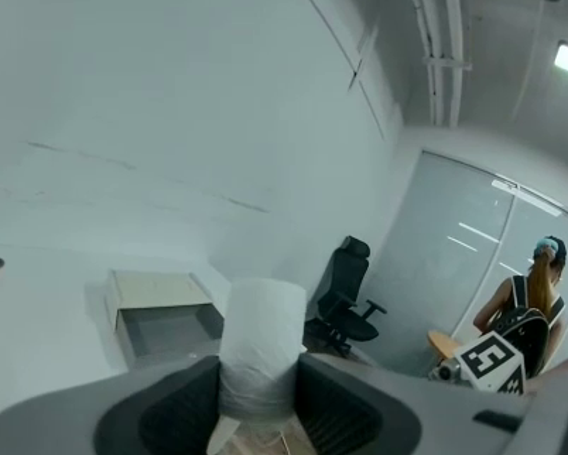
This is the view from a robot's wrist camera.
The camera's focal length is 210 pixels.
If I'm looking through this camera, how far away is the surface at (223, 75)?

About 64.9 cm from the camera.

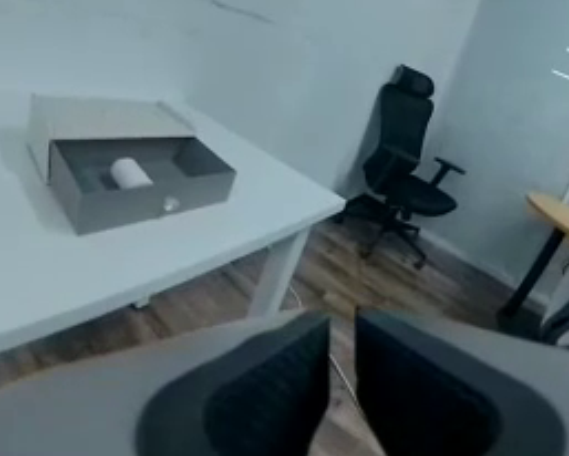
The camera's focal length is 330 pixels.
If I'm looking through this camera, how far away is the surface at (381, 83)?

About 182.3 cm from the camera.

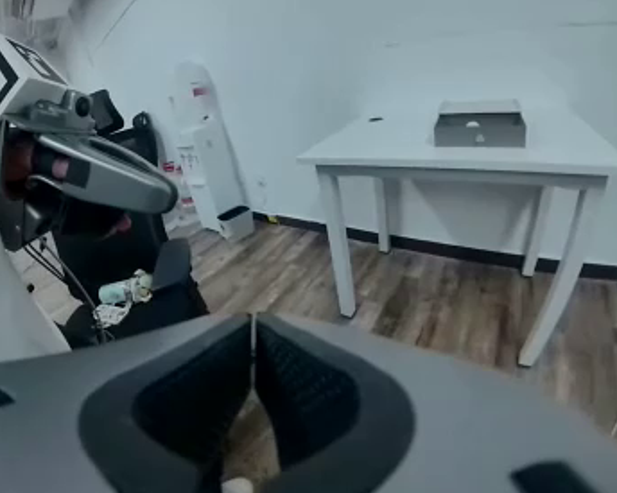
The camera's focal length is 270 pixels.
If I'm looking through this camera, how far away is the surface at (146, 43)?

About 151.5 cm from the camera.

